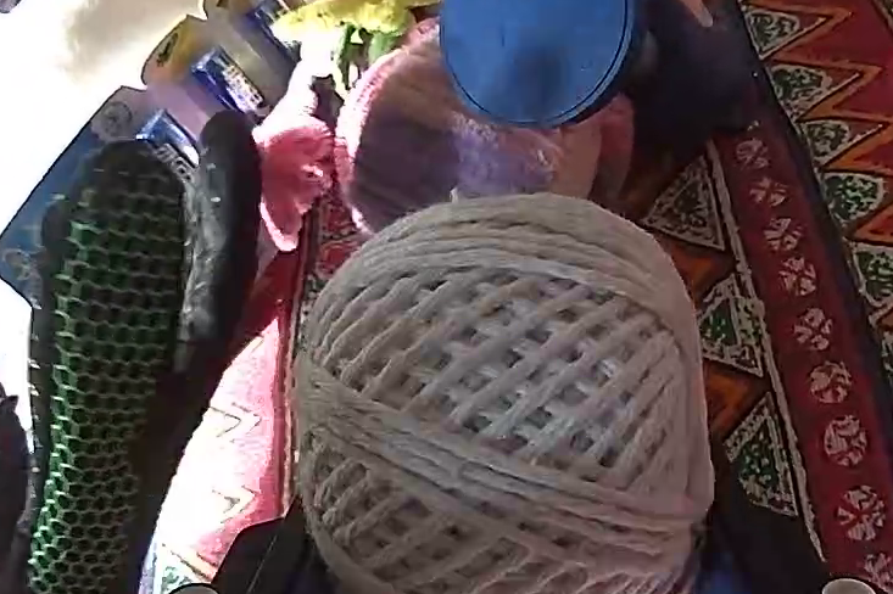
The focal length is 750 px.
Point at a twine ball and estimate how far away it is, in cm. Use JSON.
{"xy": [500, 416], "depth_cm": 8.9}
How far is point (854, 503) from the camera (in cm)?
16.5
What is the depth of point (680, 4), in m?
0.192
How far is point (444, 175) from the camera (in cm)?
17.7
